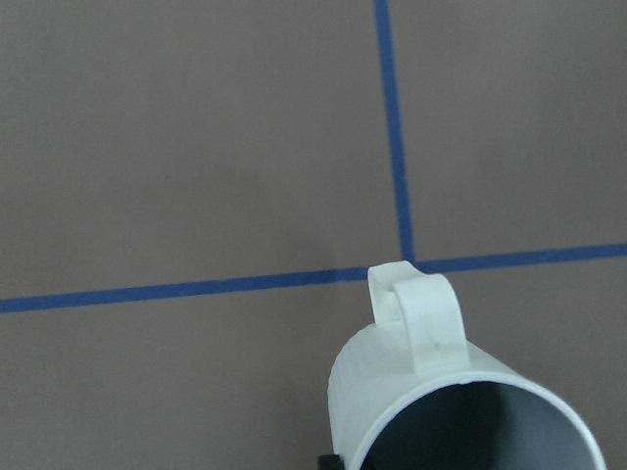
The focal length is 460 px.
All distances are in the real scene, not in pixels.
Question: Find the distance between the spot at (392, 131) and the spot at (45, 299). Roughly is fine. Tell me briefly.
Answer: Approximately 275 mm.

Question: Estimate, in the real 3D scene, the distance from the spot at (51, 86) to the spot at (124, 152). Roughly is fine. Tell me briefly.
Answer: Close to 69 mm.

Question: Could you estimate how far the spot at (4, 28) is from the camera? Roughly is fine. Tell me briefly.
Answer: Maybe 320 mm.

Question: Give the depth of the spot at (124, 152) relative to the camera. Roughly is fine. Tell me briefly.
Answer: Approximately 322 mm.

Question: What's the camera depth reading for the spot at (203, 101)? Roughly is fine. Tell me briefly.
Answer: 323 mm.

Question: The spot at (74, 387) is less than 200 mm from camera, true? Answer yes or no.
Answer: No.

